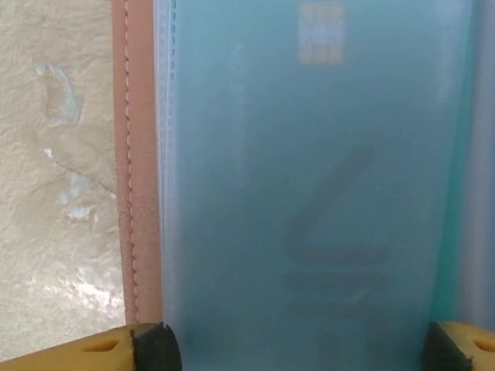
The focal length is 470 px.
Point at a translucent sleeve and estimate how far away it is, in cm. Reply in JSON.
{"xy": [186, 286], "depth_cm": 9.4}
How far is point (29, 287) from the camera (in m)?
0.111
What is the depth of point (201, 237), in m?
0.092
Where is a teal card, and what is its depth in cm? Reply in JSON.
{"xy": [320, 178], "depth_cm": 8.9}
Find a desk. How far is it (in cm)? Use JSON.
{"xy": [10, 69], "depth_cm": 10.5}
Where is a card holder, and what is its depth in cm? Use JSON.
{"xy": [137, 129], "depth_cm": 10.0}
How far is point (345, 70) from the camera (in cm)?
8.6
